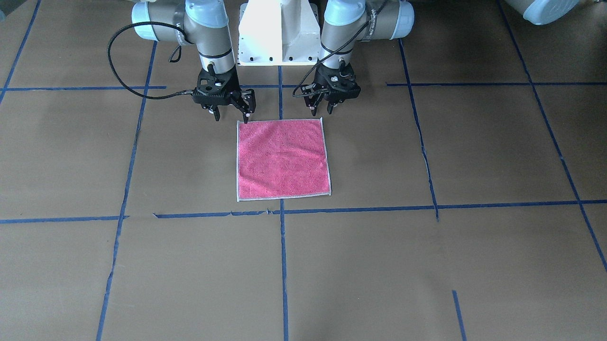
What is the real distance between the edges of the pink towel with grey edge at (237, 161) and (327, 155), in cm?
24.5
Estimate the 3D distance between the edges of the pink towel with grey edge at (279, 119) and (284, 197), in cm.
23.3
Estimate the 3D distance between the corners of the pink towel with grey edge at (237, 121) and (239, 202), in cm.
24.0
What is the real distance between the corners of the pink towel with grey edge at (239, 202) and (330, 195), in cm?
23.5
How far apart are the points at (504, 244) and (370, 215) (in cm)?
34.2
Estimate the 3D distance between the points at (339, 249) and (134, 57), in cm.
84.9
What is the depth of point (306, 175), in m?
0.87
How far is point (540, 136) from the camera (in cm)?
96.3
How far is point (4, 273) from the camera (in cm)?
75.0
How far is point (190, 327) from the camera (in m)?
0.72
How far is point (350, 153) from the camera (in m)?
0.92
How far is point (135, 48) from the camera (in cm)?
102.3
